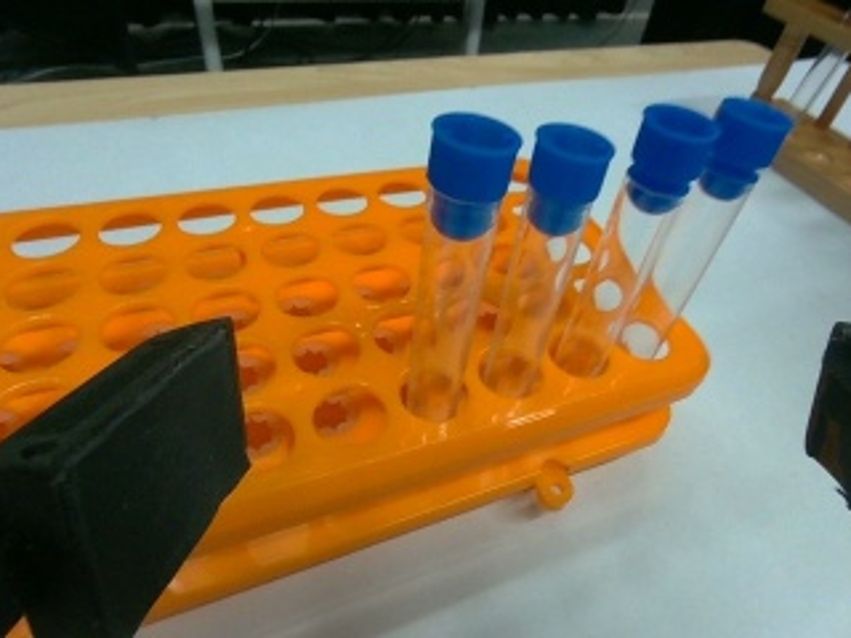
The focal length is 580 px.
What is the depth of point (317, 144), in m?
0.320
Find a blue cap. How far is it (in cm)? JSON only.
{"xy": [753, 126], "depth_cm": 12.5}
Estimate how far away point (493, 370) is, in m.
0.154
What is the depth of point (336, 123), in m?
0.339
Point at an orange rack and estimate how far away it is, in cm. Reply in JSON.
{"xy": [46, 285], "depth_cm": 16.3}
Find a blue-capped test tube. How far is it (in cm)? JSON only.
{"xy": [477, 144], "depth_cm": 10.4}
